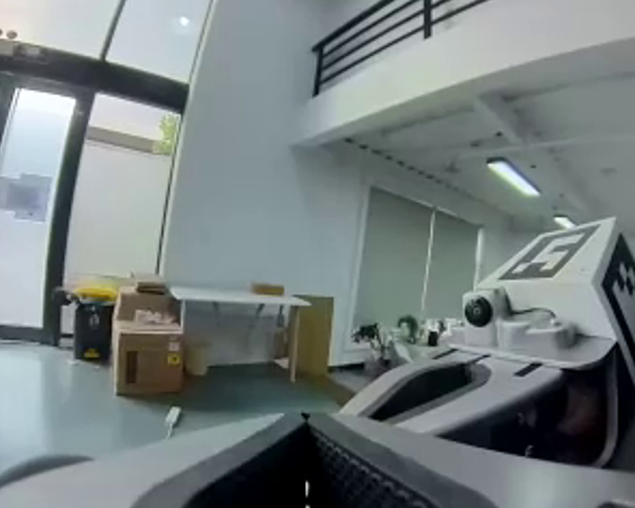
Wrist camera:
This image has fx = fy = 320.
Is the distance from the camera to the spot at pixel (106, 240) smaller than the distance from the camera to the spot at pixel (48, 358)? Answer: No
camera to the spot at pixel (270, 399) distance pls Answer: 2.37 meters
Does the spot at pixel (534, 166) lie farther from the camera than the spot at pixel (194, 18)? Answer: Yes
what depth is the spot at pixel (16, 263) at Answer: 2.14 meters
Give me the depth of the spot at pixel (76, 382). Answer: 1.90 meters
